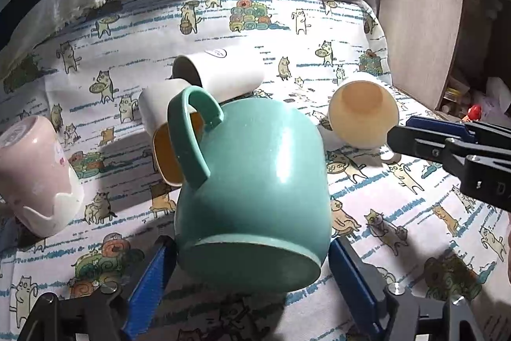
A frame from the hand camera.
(1) Knock the handle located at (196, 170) into the white cup located at (363, 110): which way does the white cup located at (363, 110) go on camera, left or right? Format: JSON
Solution: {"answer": "right"}
(2) A guess about which side of the handle the white cup located at (363, 110) is on turned out correct. Which side was guessed, left or right? Format: JSON
Solution: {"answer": "right"}
(3) Would the green cup located at (252, 222) need a longer hook than the white cup located at (363, 110) to pull it in to the camera? Format: JSON
Solution: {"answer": "no"}
(4) If the camera faces along -z, as in OpenGL, which would have the smaller z coordinate, the handle or the white cup located at (363, 110)? Format: JSON
Solution: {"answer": "the white cup"}
